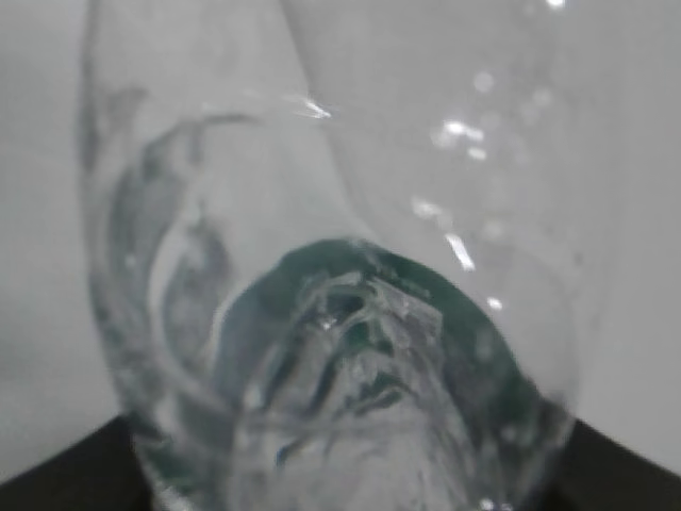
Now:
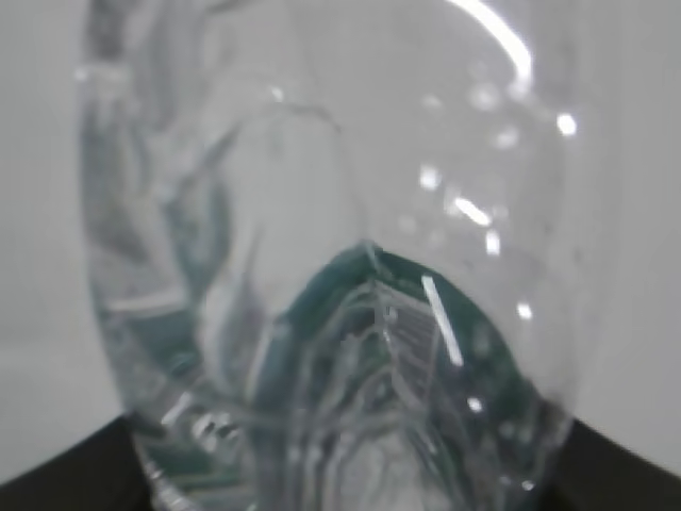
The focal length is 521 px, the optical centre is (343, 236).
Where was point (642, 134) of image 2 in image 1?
out of view
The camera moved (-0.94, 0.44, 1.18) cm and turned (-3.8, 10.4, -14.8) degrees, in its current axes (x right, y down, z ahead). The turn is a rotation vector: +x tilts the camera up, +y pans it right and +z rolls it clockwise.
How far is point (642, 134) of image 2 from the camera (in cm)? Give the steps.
In image 1: out of view, so can't triangulate
Estimated depth ≈ 30.1 cm
